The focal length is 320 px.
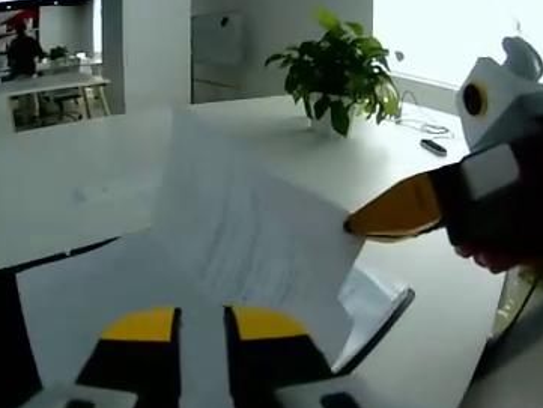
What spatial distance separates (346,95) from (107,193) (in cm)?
65.6

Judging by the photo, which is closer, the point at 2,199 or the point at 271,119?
the point at 2,199

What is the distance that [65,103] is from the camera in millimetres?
3416

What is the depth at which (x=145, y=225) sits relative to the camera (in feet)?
1.415

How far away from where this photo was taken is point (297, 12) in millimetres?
2571

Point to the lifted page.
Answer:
(244, 225)

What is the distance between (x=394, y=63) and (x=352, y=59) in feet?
5.561

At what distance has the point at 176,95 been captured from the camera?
2.883 metres

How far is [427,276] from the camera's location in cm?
38.6

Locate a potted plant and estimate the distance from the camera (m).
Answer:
(334, 73), 0.809 m

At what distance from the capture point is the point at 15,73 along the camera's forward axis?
2916 millimetres

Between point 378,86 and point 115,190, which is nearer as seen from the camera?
point 115,190

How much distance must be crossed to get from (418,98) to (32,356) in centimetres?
252.1

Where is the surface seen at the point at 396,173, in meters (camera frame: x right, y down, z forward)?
(0.299, -0.062, 0.711)

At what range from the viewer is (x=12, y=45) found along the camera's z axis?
2.744m

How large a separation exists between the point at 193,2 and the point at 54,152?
3722 millimetres

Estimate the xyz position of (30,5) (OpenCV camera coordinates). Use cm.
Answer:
(-466.9, -395.0, 402.1)

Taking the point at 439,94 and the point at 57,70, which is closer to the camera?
the point at 439,94

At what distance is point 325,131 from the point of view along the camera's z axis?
0.914 meters
